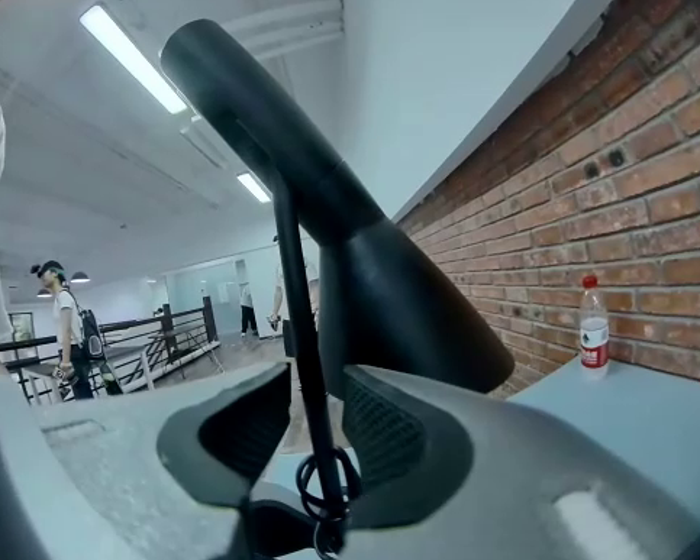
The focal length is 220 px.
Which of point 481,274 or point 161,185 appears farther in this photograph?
point 161,185

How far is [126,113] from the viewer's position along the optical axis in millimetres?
1240

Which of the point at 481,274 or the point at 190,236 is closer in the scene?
the point at 481,274

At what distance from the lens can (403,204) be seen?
120.8 centimetres

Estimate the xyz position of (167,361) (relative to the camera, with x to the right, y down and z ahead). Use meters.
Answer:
(-3.473, 1.699, 3.275)

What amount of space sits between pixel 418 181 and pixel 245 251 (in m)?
4.451

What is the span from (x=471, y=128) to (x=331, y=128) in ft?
8.701

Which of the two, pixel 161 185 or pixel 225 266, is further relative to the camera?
pixel 225 266

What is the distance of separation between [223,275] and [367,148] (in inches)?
209.59

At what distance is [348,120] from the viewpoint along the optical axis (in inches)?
68.69

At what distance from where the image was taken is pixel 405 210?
4.347 feet

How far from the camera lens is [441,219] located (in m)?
1.117

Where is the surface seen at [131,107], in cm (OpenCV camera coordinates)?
(-232.0, -188.1, 121.2)

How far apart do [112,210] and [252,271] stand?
3.474 metres

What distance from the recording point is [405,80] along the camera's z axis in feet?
2.316

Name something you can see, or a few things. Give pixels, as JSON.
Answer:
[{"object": "stem", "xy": [296, 313]}]

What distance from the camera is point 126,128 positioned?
1406mm

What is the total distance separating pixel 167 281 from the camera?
16.544 ft
